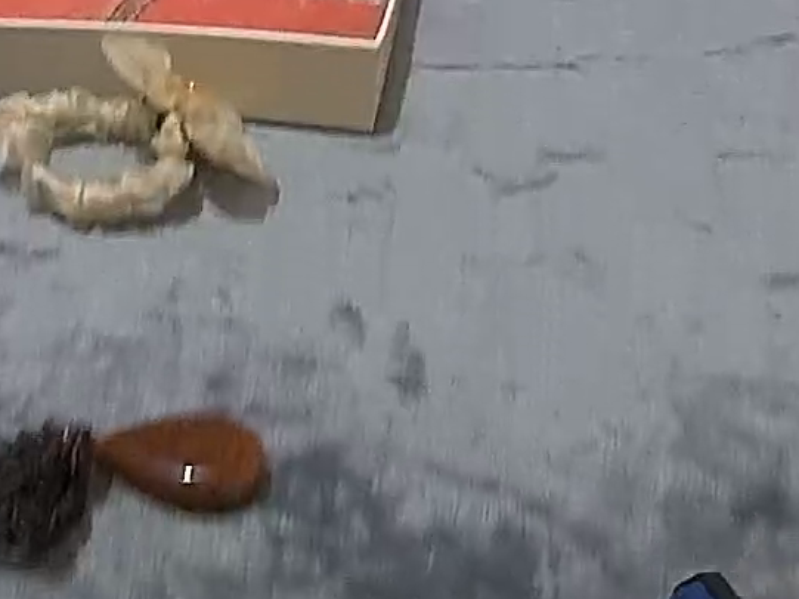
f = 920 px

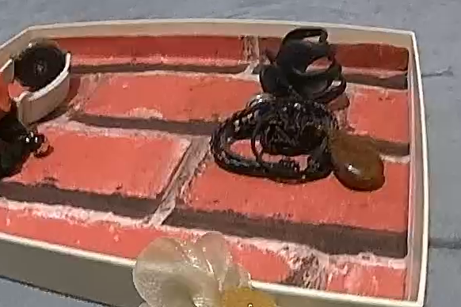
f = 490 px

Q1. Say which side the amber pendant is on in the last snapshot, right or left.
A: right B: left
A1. A

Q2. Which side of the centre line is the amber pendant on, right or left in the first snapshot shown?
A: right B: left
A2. B

